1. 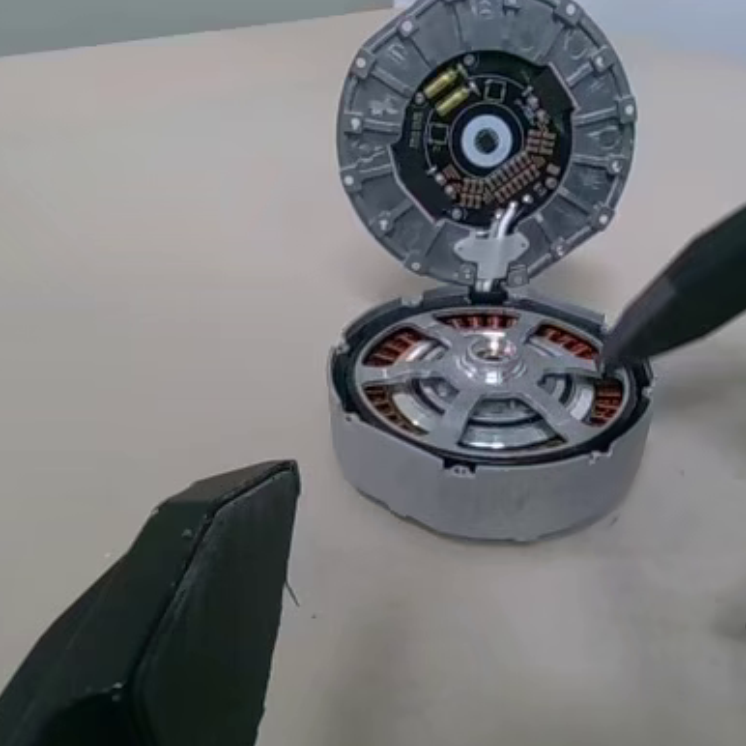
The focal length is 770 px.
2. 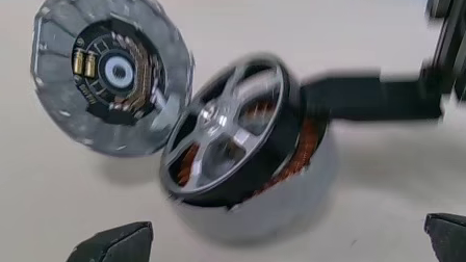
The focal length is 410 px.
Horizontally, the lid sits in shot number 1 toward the right.
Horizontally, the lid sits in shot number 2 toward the left.
